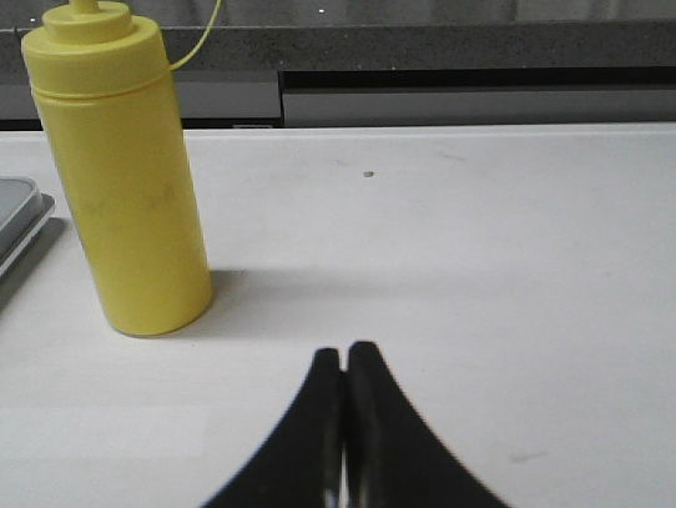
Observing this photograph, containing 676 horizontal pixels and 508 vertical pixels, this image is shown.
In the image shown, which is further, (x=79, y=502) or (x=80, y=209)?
(x=80, y=209)

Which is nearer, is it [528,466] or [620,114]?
[528,466]

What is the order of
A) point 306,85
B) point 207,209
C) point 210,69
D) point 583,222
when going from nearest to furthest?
1. point 583,222
2. point 207,209
3. point 210,69
4. point 306,85

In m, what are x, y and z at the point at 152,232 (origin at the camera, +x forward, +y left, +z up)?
(0.319, 0.095, 0.011)

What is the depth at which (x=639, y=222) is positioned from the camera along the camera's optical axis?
42.9 cm

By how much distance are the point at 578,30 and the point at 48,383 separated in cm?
46.4

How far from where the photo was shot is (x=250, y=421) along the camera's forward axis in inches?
12.02

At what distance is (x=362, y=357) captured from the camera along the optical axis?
4.16 inches

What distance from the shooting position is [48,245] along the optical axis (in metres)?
0.431

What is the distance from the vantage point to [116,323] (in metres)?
0.351

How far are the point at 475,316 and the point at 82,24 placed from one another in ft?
0.828

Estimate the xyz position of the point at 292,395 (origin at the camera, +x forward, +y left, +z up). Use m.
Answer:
(0.317, 0.023, -0.072)

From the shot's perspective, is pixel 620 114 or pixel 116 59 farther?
pixel 620 114

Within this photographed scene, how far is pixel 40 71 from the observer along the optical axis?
0.266 m

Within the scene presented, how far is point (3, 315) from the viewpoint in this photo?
373 mm

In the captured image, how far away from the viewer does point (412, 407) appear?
0.290ft

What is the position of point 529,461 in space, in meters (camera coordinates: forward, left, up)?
(0.281, -0.086, -0.092)

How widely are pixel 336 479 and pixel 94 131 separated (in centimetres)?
24.4

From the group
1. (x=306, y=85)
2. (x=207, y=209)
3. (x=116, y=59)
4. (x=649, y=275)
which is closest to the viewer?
(x=116, y=59)

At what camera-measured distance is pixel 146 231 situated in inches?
12.48

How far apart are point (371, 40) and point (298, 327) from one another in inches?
11.00

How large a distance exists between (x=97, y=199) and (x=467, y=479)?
269 mm

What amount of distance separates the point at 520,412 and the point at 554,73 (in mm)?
366
